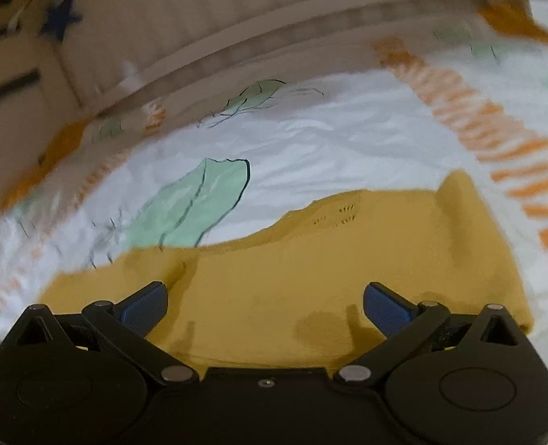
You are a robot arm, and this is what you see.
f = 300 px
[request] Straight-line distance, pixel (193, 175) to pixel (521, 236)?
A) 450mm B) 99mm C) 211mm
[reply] A) 450mm
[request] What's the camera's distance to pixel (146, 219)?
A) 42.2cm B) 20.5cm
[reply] A) 42.2cm
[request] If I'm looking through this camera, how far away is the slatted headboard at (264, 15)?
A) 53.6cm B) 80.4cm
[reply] B) 80.4cm
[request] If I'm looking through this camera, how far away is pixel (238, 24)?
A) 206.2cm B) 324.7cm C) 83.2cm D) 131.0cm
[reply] C) 83.2cm
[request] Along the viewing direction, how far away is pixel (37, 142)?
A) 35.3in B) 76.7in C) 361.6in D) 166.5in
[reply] A) 35.3in
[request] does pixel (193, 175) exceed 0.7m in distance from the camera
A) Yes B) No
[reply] B) No
